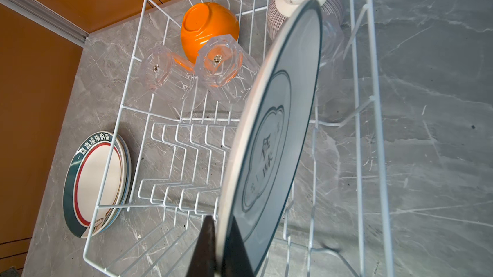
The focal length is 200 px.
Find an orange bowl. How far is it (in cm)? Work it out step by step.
Position in the image: (210, 20)
Edges: (181, 41), (232, 13)
Apparent size = sqrt((232 - 181)**2 + (41 - 13)**2) = 58 px
Physical size ~ 10.0 cm
Distance = focal length * physical size / apparent size = 200 * 10.0 / 58 = 34.5 cm
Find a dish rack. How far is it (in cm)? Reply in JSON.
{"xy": [173, 200], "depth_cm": 35.7}
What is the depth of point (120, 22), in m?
0.605
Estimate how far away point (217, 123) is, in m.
0.352
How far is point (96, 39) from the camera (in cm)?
64.6
